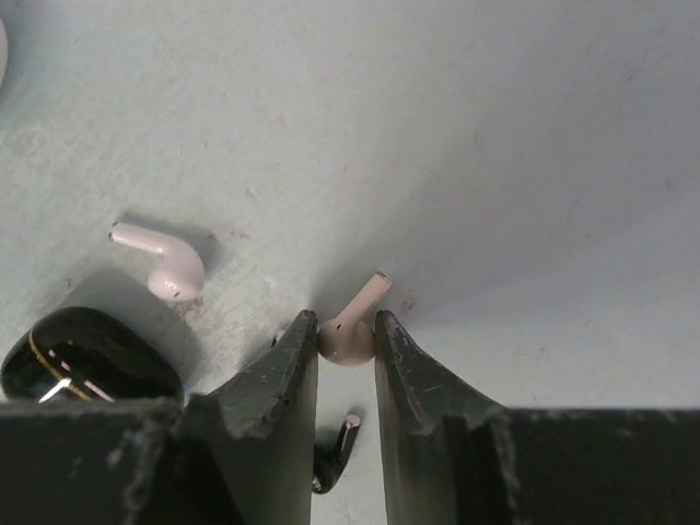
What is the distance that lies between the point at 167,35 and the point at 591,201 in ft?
0.403

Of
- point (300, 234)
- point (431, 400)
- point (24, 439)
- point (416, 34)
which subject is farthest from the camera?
point (300, 234)

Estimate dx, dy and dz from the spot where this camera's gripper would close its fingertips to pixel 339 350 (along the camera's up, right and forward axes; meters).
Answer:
(-0.010, -0.002, -0.001)

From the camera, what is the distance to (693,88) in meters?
0.120

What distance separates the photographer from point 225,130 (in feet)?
0.425

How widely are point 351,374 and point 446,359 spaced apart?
3.2cm

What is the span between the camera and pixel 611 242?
13.7cm

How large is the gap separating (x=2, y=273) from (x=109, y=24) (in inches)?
3.45

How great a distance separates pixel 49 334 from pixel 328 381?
86 millimetres

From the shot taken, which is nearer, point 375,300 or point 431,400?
point 431,400

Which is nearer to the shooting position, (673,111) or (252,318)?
(673,111)

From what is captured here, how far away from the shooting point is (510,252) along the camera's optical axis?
0.140 m

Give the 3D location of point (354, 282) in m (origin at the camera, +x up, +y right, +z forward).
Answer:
(-0.006, 0.002, 0.146)

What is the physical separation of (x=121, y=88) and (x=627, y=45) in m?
0.131

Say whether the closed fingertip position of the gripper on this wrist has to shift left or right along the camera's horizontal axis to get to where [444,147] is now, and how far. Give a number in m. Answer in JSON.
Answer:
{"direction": "right", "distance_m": 0.027}

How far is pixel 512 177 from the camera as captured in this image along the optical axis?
0.430ft

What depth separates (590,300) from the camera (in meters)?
0.145

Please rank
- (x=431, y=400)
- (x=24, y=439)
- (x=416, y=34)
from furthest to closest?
(x=416, y=34), (x=431, y=400), (x=24, y=439)

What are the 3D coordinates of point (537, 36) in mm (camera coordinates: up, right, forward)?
(56, 47, 117)

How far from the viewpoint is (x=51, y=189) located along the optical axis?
0.138 metres

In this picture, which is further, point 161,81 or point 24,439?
point 161,81

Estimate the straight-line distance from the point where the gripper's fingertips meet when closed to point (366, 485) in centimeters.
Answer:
7.4

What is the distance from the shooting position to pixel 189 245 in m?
0.140

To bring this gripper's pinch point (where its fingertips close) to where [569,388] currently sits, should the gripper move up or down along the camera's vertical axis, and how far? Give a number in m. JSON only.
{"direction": "down", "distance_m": 0.024}

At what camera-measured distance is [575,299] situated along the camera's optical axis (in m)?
0.145

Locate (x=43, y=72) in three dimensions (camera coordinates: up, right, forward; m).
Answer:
(0.051, -0.083, 0.125)

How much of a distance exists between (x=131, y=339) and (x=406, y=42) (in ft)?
0.387
